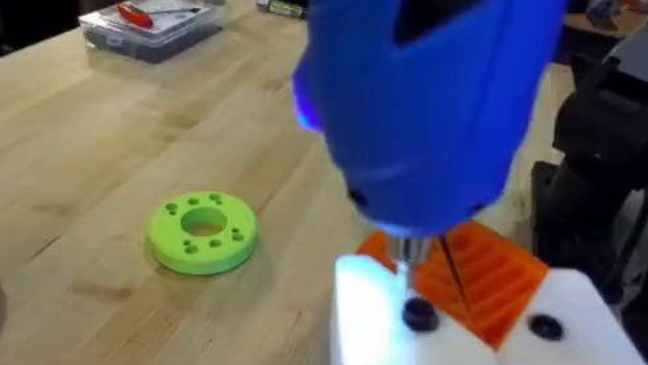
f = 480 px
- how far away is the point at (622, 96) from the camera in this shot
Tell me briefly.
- Looks like 38.2 cm.
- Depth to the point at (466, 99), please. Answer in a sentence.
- The point at (466, 99) sits about 7.9 cm away.
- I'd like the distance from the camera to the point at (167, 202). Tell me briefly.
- Around 43.9 cm.
